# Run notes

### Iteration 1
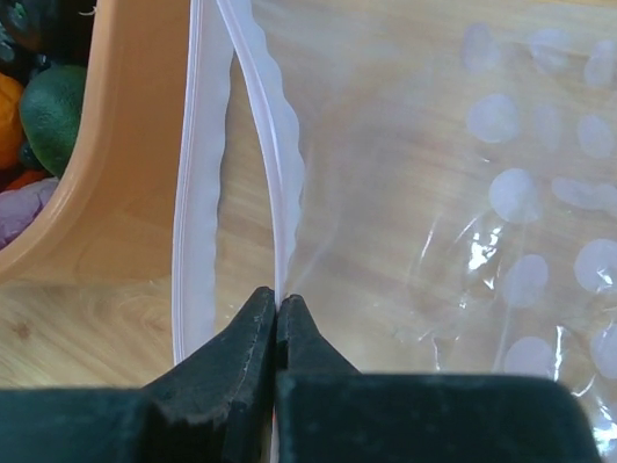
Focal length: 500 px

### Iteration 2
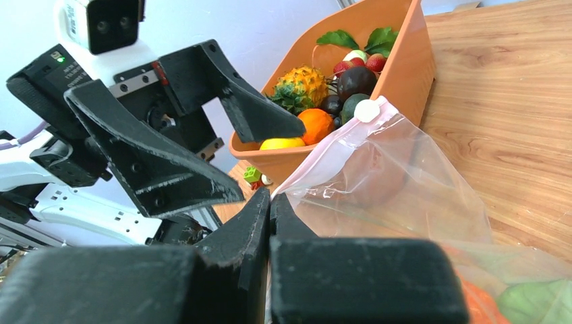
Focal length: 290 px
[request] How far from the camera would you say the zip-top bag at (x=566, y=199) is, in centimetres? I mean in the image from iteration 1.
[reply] It's about 31.0 cm away.
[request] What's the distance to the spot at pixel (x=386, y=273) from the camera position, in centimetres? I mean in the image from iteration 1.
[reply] It's 33.0 cm away.
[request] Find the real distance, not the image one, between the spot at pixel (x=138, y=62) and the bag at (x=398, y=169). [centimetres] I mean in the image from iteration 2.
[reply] 21.1 cm or so.
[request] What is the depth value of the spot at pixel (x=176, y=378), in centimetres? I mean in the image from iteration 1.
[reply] Roughly 8.1 cm from the viewpoint.
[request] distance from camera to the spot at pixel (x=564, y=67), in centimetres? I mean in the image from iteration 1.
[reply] The camera is 32.6 cm from the spot at pixel (x=564, y=67).
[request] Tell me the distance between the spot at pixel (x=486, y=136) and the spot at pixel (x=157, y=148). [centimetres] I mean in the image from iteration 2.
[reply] Just about 43.2 cm.
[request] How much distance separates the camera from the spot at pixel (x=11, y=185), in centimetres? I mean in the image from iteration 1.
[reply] The camera is 33.3 cm from the spot at pixel (x=11, y=185).
